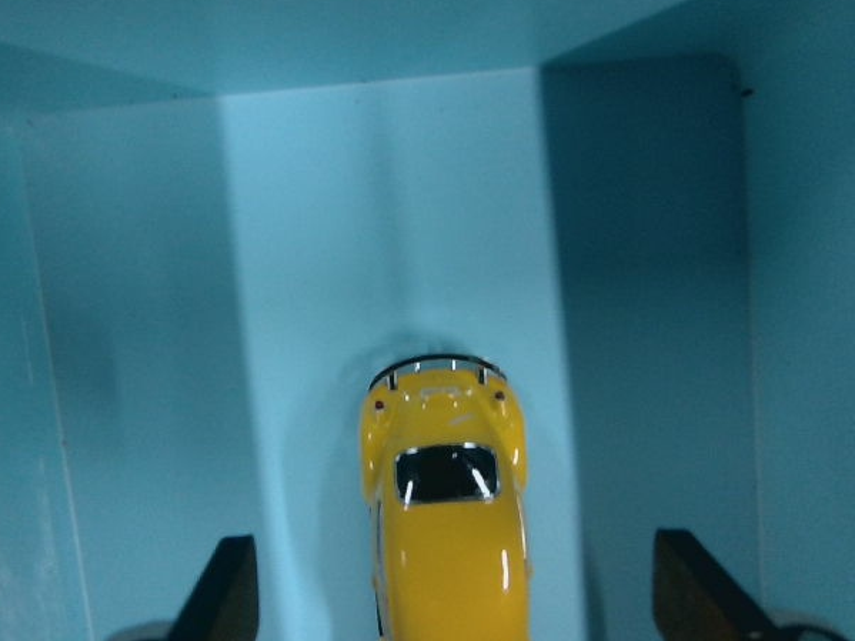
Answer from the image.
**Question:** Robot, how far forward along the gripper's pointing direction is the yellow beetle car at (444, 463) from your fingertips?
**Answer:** About 1.3 cm along the axis.

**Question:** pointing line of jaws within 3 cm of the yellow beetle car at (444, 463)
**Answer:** Yes

